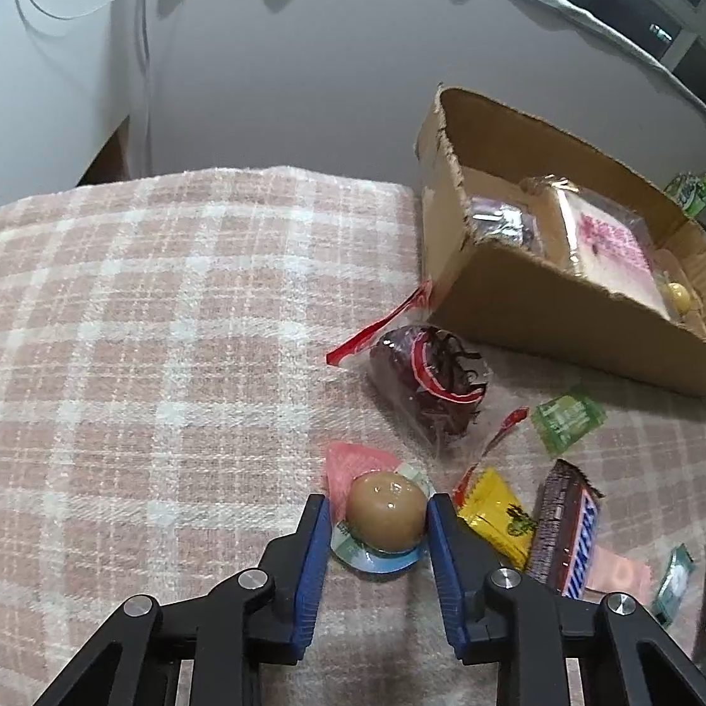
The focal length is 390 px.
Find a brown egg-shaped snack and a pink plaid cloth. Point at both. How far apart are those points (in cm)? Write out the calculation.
Brown egg-shaped snack: at (384, 511), depth ≈ 12.1 cm
Pink plaid cloth: at (118, 405), depth ≈ 13.1 cm
Offset across the image ≈ 11.2 cm
Depth offset = 13.1 − 12.1 = 1.0 cm
Straight-line distance = √(offset across the image² + depth offset²) = √(11.2² + 1.0²) = 11.2 cm
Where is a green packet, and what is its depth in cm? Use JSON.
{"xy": [563, 420], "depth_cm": 17.6}
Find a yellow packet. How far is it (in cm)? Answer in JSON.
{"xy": [489, 511], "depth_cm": 14.5}
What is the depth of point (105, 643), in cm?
5.0
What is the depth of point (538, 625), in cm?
6.3
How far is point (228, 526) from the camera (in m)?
0.126
